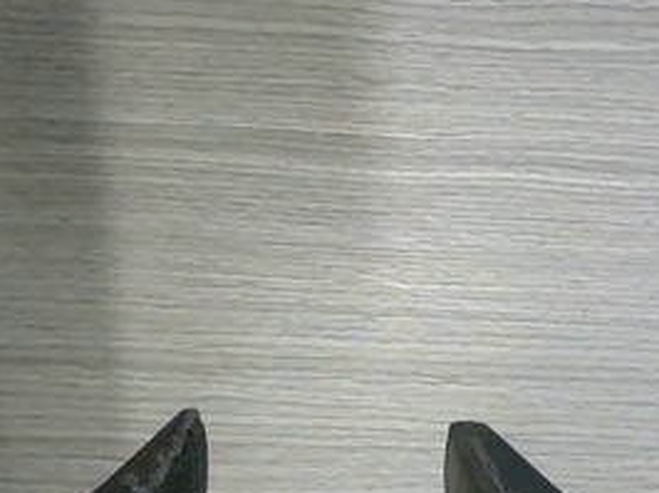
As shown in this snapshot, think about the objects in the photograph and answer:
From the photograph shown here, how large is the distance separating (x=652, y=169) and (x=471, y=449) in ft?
0.565

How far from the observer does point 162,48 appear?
261mm

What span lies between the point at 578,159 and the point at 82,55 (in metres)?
0.137

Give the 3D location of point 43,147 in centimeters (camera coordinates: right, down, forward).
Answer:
(-7.7, -2.6, 26.6)

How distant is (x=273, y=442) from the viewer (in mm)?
292

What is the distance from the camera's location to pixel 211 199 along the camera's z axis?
272mm

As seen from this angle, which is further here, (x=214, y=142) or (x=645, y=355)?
(x=645, y=355)

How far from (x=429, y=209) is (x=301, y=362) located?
2.31 inches

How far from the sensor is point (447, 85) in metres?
0.266

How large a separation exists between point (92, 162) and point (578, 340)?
0.149 meters

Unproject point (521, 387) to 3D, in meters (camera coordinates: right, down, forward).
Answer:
(0.058, 0.043, 0.291)

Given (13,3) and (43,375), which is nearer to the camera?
(13,3)

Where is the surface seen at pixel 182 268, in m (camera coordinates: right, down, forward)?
(-0.041, 0.007, 0.277)

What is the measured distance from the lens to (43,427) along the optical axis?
0.288 m

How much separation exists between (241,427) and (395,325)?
0.056 metres

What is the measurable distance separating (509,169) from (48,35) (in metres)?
0.128

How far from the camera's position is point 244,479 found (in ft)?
0.967

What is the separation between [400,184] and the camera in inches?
10.74

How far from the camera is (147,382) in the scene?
11.23 inches

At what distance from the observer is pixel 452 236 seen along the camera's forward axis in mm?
277
